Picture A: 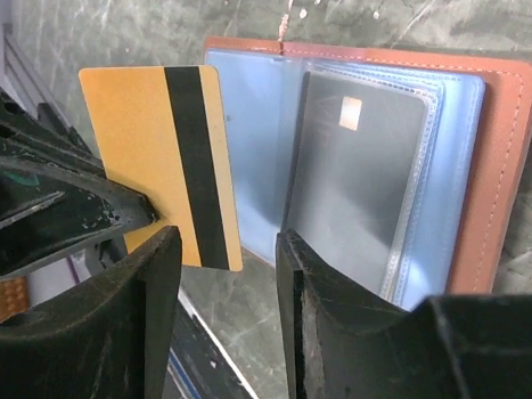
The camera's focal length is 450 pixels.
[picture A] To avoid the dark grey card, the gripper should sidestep left.
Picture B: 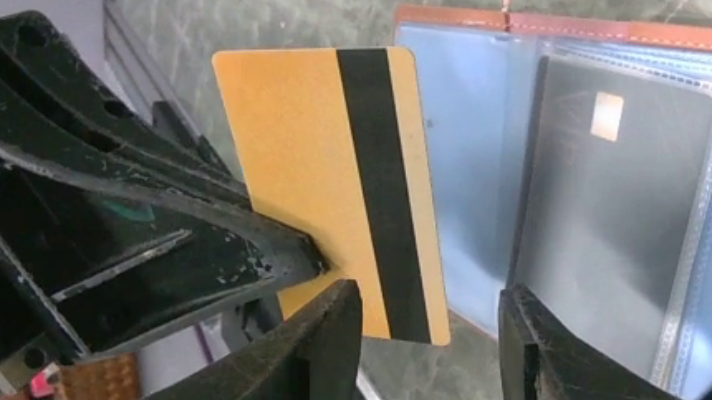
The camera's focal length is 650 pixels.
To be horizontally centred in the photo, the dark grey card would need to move left.
